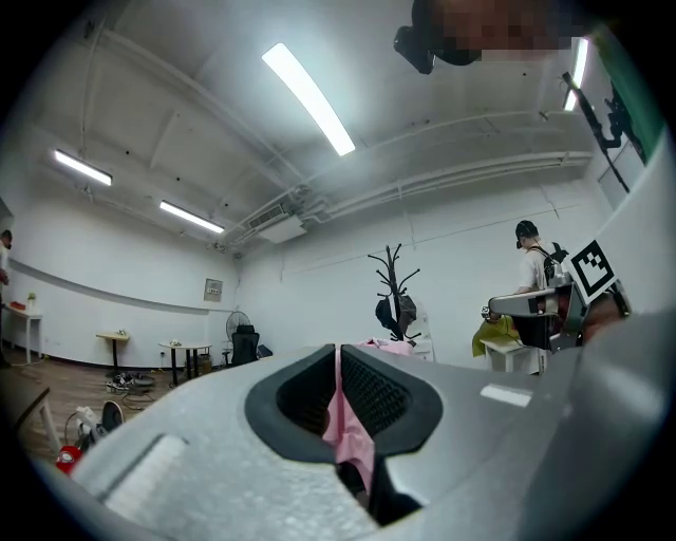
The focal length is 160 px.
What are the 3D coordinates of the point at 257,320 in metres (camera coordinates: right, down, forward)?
(-1.885, 1.256, 3.402)

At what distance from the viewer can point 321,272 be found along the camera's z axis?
9.494 ft

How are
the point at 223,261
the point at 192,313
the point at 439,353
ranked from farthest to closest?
the point at 223,261 > the point at 192,313 > the point at 439,353

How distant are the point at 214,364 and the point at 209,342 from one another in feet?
1.85

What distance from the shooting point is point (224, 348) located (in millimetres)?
3401

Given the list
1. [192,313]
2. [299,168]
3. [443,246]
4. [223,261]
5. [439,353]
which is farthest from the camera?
[223,261]

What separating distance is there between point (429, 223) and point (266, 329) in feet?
12.19

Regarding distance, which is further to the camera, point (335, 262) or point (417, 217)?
point (335, 262)

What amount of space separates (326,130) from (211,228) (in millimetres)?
2630

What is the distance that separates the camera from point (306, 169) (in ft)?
8.03

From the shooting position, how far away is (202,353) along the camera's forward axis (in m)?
2.76

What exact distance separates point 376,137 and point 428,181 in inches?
40.05

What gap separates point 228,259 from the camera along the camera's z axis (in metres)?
4.10

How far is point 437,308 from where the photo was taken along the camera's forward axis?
1.84m

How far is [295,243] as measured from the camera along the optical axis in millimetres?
3464

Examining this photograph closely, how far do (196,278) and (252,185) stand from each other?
2713 millimetres

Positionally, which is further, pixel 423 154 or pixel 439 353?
pixel 423 154

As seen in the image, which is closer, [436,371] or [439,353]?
[436,371]

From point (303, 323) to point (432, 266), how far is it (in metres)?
2.33

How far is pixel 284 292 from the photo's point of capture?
3.21 m

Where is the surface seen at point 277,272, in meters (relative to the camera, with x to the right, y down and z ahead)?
(-1.373, 0.108, 3.492)

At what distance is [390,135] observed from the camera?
6.321ft

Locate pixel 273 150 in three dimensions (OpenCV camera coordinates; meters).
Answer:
(-0.942, -1.712, 1.924)
